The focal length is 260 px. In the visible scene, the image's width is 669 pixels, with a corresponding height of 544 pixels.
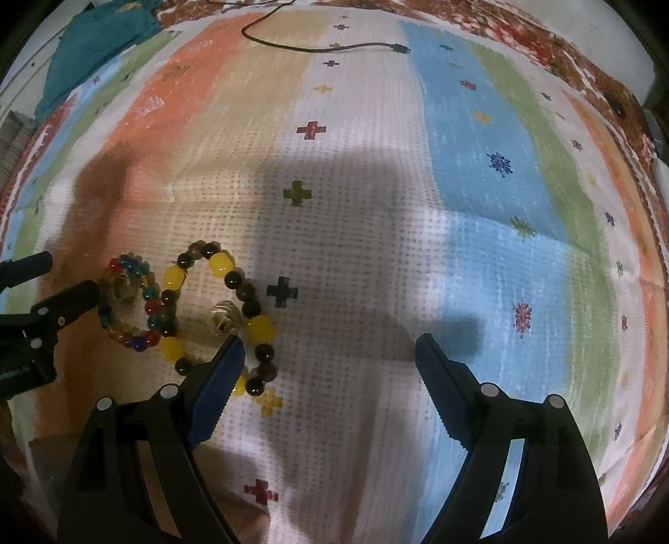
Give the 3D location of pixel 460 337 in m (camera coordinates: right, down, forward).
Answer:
(0.067, 0.033, 0.122)

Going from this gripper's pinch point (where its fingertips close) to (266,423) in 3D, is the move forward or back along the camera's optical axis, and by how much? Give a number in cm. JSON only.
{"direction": "back", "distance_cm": 1.9}

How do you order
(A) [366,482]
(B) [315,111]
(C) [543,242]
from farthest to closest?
(B) [315,111]
(C) [543,242]
(A) [366,482]

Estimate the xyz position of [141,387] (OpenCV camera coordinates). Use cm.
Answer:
(-11.6, 6.8, 11.2)

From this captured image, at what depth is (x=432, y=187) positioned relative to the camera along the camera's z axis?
144 millimetres

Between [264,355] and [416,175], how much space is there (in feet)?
0.446

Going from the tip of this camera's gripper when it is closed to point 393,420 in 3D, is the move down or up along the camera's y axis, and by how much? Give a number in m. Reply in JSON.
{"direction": "down", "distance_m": 0.036}

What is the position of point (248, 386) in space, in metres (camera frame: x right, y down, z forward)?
(-0.042, 0.055, 0.114)

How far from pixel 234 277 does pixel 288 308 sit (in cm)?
3.3

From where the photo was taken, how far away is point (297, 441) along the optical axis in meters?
0.108

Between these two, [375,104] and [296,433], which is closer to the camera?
[296,433]

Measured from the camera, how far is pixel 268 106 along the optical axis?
169 millimetres

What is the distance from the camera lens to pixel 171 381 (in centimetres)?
11.4

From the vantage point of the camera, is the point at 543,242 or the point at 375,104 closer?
the point at 543,242

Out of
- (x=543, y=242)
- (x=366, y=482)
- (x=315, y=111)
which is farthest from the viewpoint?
(x=315, y=111)

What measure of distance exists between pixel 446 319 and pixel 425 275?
2.6 centimetres

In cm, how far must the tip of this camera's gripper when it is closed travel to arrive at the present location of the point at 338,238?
5.6

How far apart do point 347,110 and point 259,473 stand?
24.3 cm

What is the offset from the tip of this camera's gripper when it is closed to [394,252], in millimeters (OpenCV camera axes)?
(31, -48, 4)

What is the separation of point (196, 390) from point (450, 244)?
5.49 inches

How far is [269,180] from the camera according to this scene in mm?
146

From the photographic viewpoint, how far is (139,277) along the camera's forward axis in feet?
0.430

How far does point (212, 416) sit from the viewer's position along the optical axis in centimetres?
7.2

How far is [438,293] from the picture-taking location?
0.127 metres

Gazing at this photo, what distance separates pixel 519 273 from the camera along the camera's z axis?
0.429 feet

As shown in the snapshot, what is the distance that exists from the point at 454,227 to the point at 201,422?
0.499 ft

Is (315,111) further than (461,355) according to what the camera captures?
Yes
